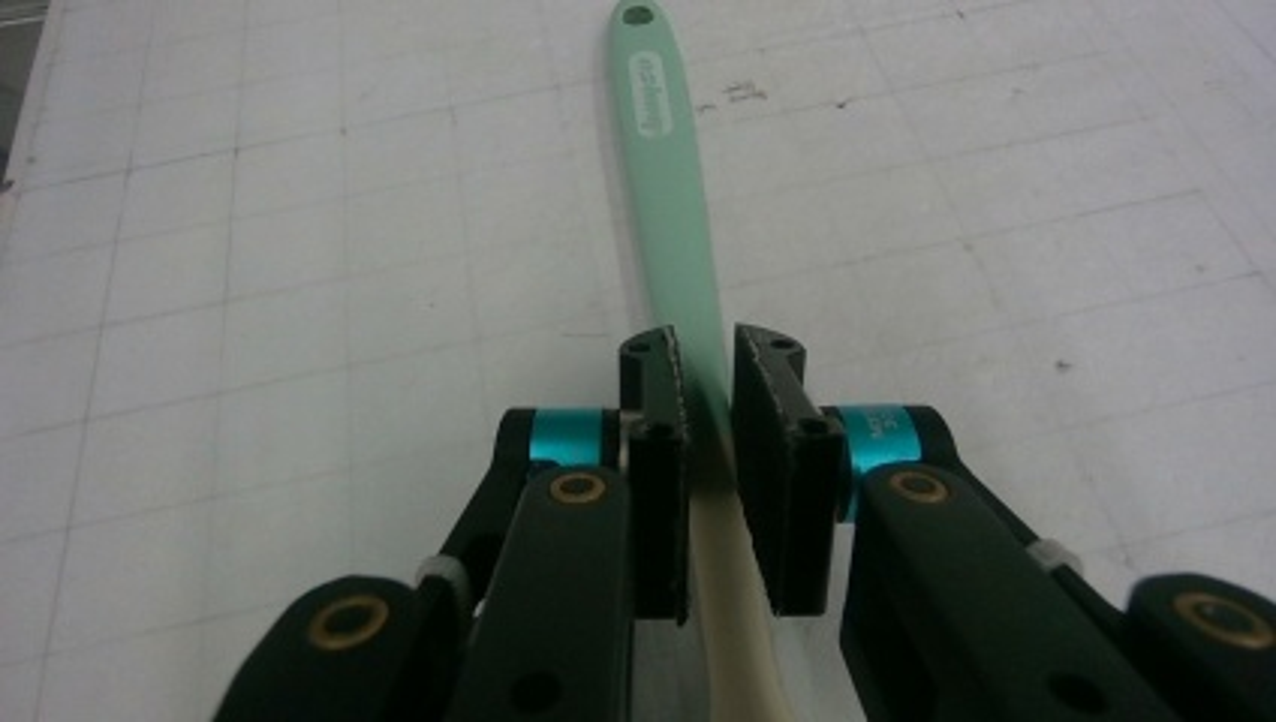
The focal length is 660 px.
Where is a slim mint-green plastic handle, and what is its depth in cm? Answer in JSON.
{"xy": [666, 166], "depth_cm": 13.1}
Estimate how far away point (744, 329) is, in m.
0.096
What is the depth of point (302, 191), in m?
0.137
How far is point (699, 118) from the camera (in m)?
0.140
